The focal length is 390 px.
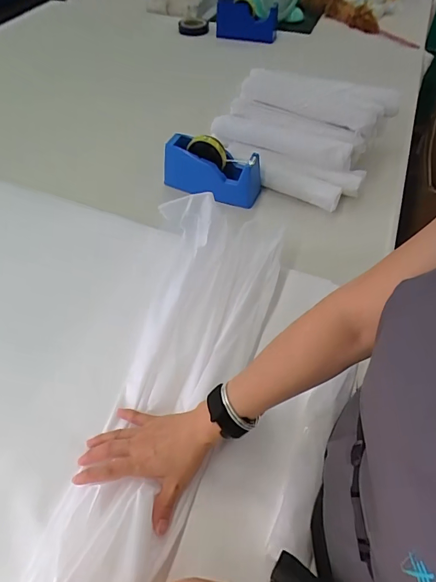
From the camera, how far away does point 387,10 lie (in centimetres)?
137.4

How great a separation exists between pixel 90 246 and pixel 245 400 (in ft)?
1.45

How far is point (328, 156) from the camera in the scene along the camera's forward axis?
0.74 meters

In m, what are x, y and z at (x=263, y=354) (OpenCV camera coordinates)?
(0.049, 0.067, 0.410)

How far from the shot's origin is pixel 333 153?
74.3 centimetres

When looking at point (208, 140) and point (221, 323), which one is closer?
point (221, 323)

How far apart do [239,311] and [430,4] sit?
183.6 centimetres

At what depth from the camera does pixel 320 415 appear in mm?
501

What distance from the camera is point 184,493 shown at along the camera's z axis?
0.44 metres

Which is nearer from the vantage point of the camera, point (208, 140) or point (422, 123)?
point (208, 140)

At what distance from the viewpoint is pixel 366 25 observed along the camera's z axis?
1268 millimetres

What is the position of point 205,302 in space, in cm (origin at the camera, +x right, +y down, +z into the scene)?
(-2.1, 1.9, 62.7)

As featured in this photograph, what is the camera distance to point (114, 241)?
70.5 centimetres

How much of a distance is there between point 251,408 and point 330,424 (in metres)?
0.14

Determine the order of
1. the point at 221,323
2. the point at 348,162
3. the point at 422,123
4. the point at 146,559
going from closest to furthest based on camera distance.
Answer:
1. the point at 146,559
2. the point at 221,323
3. the point at 348,162
4. the point at 422,123

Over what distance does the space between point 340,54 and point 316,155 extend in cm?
45.2

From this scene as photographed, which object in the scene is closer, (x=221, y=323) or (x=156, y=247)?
(x=221, y=323)

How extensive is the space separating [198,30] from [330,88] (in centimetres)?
38.5

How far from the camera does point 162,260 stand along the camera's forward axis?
2.283 ft

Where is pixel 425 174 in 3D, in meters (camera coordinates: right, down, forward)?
(0.618, -0.346, 1.149)

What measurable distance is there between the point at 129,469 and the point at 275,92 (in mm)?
659

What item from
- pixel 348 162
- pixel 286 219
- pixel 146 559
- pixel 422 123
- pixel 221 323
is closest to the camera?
pixel 146 559

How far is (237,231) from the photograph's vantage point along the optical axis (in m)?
0.64
